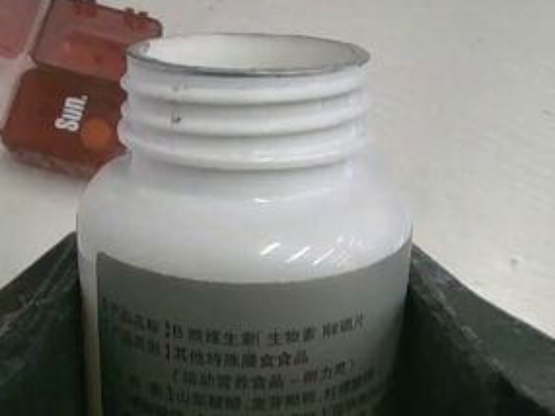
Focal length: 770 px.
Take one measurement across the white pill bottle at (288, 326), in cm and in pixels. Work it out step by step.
Real size ≈ 4.5 cm
Edges: (84, 326), (400, 326)
Apparent size = 400 - 84 = 316 px
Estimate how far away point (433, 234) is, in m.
0.266
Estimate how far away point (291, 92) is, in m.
0.096
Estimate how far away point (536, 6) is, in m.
0.302
